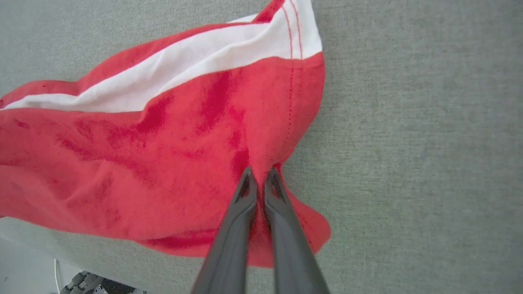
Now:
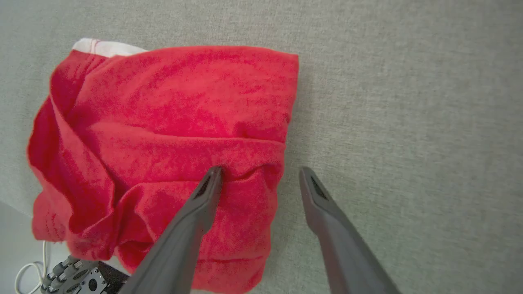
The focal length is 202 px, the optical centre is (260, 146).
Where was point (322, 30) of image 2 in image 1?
[214, 17]
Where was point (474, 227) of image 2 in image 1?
[373, 169]
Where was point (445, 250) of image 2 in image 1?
[350, 195]
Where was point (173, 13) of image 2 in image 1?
[96, 31]
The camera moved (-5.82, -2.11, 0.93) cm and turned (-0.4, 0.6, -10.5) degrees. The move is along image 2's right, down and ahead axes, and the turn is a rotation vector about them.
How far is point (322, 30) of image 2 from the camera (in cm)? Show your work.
Match in image 1: (214, 17)
Lens distortion: small
With the camera's turn undone = (214, 17) rotated by (0.4, -0.6, 10.5) degrees = (236, 8)
Disparity in x = 236 - 322 = -86 px
Pixels from centre = 236 - 260 = -24 px
Depth = (focal length * move right - pixels from centre * move ahead) / disparity = (202 * (-5.82) - (-24) * 0.93) / (-86) = (-1175.64 - (-22.32)) / (-86) = -1153.32 / (-86) = 13.4 cm
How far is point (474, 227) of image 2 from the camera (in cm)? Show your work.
Match in image 1: (373, 169)
Lens distortion: too large to triangulate
Depth: about 10.4 cm
